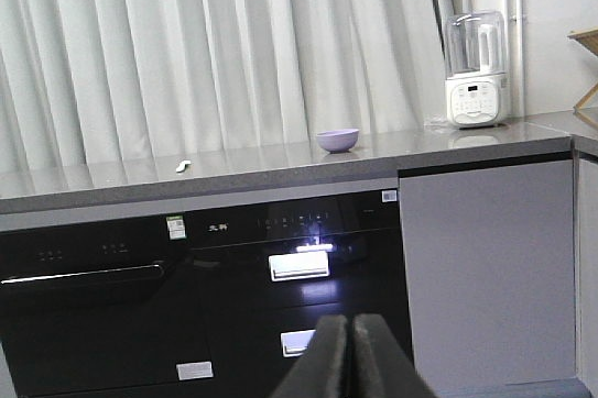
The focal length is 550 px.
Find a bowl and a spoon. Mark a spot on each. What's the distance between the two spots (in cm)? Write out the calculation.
Bowl: pixel (337, 140), depth: about 157.8 cm
Spoon: pixel (183, 166), depth: about 165.6 cm
Offset across the image: about 47.3 cm
Depth offset = 165.6 - 157.8 = 7.8 cm
Straight-line distance = sqrt(offset across the image^2 + depth offset^2) = sqrt(47.3^2 + 7.8^2) = 47.9 cm
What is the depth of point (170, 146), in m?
2.09
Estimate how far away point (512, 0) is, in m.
1.81
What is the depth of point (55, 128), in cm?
208.4
